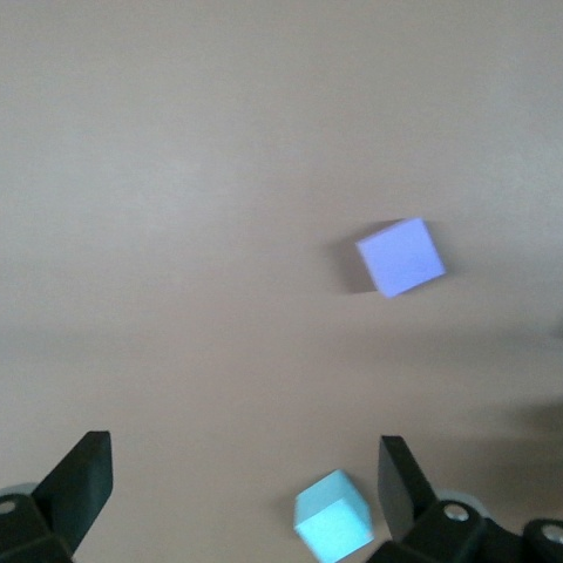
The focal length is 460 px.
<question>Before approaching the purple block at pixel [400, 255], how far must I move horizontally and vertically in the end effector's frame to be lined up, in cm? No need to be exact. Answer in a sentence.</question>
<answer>It's 13 centimetres to the right and 7 centimetres up.</answer>
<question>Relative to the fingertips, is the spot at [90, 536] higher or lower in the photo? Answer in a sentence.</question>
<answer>In the photo, the spot at [90, 536] appears lower than the fingertips.</answer>
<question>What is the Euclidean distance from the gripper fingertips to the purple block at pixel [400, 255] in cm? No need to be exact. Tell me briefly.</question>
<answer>Close to 31 centimetres.</answer>
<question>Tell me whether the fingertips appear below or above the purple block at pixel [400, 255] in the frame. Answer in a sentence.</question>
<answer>The fingertips appear below the purple block at pixel [400, 255] in the frame.</answer>
